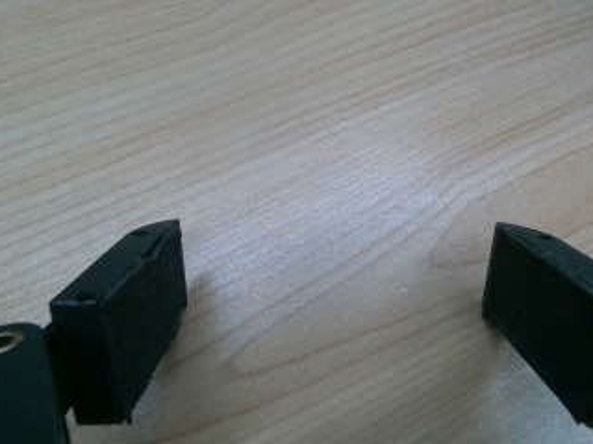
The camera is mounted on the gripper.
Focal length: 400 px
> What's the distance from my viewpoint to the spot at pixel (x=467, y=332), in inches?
4.3 inches.
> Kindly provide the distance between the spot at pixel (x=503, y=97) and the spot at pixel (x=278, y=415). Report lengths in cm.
13.1 centimetres.
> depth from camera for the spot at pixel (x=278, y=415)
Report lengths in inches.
4.0 inches.
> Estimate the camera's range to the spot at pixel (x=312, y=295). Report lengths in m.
0.114 metres.
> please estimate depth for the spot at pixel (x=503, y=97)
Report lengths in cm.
14.5 centimetres.
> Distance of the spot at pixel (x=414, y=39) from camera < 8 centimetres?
No.
